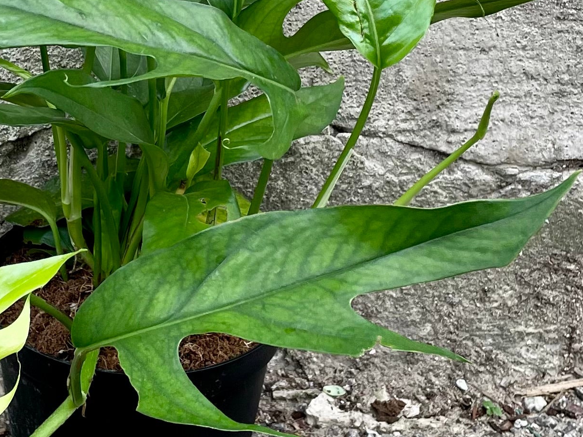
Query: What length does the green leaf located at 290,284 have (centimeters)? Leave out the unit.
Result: 24.9
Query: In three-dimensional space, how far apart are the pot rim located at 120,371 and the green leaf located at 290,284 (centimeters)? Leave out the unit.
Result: 15.9
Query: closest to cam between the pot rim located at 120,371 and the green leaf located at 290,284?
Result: green leaf
